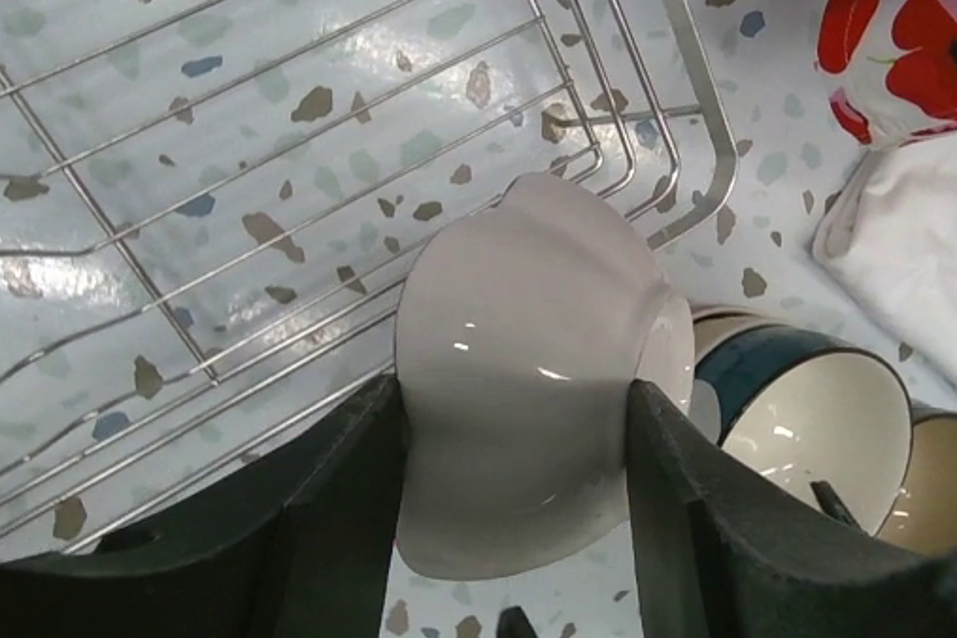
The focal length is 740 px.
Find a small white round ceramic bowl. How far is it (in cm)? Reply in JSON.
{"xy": [537, 304], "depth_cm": 14.1}
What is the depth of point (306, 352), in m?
0.338
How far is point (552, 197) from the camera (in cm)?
16.8
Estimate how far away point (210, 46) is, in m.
0.299
